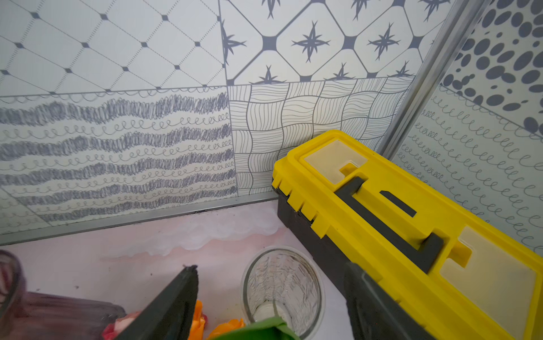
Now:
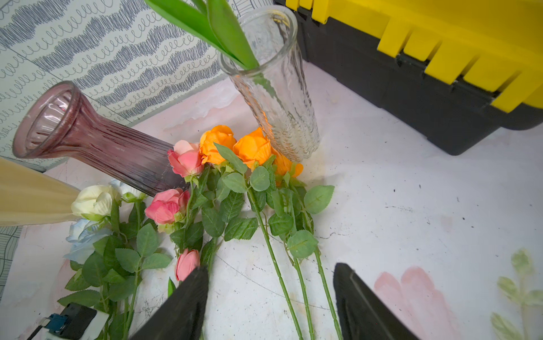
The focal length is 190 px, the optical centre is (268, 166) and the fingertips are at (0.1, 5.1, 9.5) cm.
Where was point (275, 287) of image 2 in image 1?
out of view
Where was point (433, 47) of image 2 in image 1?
[423, 323]
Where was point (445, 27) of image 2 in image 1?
[428, 314]
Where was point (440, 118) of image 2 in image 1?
out of view
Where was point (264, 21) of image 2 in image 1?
[285, 257]
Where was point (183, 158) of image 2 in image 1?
out of view
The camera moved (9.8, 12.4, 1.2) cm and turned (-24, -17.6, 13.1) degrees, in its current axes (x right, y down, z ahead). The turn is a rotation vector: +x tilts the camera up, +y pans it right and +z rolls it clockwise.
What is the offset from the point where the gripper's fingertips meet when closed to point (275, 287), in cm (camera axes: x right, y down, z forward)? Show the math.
In image 1: out of view, so can't triangulate
Depth by eye ≈ 27.8 cm
Right of the camera ≈ 1.0 cm
Down from the camera ≈ 16.5 cm
From the fingertips = (right, down, depth) − fingertips = (1.0, 16.5, 27.8) − (0.1, 5.1, 9.5) = (0.9, 11.4, 18.3) cm
Between the fingers? no
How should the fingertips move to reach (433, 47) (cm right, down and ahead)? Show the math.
In image 1: (423, 323)
Lens distortion: small, but non-square pixels can throw off triangulation
Depth by eye ≈ 16.6 cm
Right of the camera ≈ 14.5 cm
Down from the camera ≈ -9.6 cm
From the fingertips = (right, down, depth) − fingertips = (14.5, -9.6, 16.6) − (0.1, 5.1, 9.5) = (14.4, -14.7, 7.1) cm
Between the fingers? no
